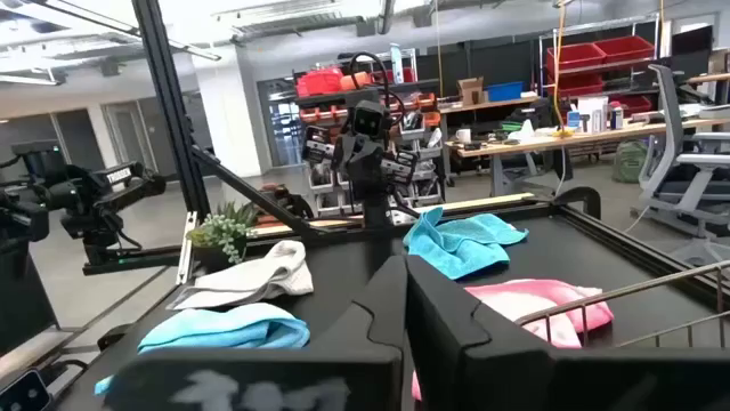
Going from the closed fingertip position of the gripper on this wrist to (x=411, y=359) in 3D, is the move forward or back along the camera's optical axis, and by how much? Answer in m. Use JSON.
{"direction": "forward", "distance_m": 0.266}

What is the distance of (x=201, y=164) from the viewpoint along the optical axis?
2.432 feet

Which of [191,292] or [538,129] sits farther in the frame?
[538,129]

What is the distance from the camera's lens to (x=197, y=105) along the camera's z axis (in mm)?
5273

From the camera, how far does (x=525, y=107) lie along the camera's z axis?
4.809 meters

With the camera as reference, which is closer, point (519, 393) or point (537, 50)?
point (519, 393)

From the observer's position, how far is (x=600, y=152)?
464.1 cm

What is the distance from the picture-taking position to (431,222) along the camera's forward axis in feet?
2.317

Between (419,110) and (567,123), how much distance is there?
97.2cm

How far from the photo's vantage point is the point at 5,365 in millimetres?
2092

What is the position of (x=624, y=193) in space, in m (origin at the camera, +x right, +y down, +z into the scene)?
(2.418, -0.141, 3.426)

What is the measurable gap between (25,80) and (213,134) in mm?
2309

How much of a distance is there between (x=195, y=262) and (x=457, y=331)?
74.0cm

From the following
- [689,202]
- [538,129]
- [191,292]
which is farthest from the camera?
[538,129]

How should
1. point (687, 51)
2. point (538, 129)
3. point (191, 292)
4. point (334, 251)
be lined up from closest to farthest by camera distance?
point (191, 292) < point (334, 251) < point (538, 129) < point (687, 51)

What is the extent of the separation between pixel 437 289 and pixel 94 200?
90.6 centimetres

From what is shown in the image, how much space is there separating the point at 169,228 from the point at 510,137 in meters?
3.447

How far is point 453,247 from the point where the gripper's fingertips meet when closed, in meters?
0.550

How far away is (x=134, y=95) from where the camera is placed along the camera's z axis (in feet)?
16.195

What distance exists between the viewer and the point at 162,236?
365.7 cm

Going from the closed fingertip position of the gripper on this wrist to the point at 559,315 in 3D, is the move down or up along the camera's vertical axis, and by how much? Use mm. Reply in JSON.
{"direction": "down", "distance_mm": 90}

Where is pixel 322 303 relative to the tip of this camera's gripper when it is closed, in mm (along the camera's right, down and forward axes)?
(-74, 116, 416)

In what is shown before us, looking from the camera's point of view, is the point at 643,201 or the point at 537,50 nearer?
the point at 643,201

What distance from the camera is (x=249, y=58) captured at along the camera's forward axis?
17.205ft

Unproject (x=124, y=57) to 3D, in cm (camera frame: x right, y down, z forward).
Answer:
(-321.4, -200.2, 484.1)

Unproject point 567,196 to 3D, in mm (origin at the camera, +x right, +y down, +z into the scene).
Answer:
(403, -23, 737)

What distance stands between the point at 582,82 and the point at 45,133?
7.170 metres
